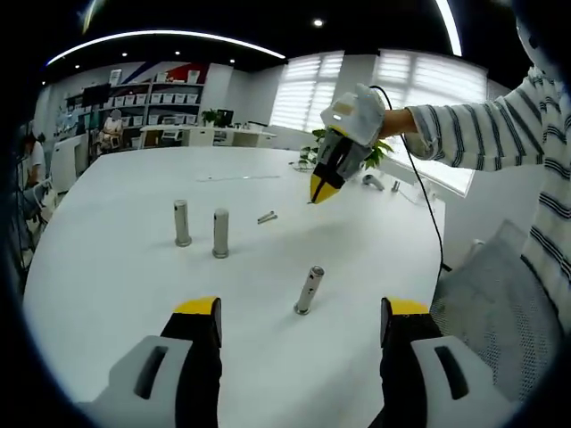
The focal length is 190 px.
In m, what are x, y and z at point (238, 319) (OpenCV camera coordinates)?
(-0.061, 0.104, 0.167)

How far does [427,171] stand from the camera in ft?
6.266

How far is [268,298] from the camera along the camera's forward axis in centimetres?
20.2

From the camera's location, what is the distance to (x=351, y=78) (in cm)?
235.5

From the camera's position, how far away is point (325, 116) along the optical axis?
21.6 centimetres

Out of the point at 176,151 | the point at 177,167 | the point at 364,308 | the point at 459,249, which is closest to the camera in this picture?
the point at 364,308

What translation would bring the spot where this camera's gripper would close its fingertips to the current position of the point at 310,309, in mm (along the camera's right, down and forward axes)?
(10, 48, 85)

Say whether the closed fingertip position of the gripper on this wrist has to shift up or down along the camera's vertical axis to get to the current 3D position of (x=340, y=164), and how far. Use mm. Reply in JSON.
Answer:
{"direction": "up", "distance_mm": 142}

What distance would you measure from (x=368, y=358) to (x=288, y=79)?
4611 millimetres

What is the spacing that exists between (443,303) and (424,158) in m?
0.264

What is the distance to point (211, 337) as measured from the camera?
7.0 cm

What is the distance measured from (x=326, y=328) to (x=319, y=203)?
0.370 metres

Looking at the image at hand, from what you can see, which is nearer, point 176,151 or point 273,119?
point 176,151

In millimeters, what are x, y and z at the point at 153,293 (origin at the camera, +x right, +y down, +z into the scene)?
(-161, 84, 151)

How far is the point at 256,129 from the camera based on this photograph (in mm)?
3532

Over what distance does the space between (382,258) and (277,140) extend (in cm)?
395.7

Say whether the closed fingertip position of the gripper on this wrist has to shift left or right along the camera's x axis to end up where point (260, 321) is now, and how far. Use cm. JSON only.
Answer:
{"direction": "left", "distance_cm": 4.3}

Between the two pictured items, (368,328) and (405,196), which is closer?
(368,328)

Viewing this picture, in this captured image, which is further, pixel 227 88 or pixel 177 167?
pixel 227 88

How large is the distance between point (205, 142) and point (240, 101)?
306.2cm

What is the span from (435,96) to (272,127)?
3.347 m

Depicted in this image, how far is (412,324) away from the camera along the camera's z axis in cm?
7.2

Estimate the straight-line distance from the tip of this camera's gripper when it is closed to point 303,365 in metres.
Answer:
0.081

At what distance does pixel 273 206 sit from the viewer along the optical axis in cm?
42.8

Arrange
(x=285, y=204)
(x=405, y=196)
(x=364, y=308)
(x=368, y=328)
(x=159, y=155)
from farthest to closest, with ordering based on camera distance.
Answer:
(x=405, y=196)
(x=159, y=155)
(x=285, y=204)
(x=364, y=308)
(x=368, y=328)

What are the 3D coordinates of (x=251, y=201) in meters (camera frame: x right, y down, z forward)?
(-0.107, -0.036, 0.422)

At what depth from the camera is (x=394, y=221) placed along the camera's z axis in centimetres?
54.0
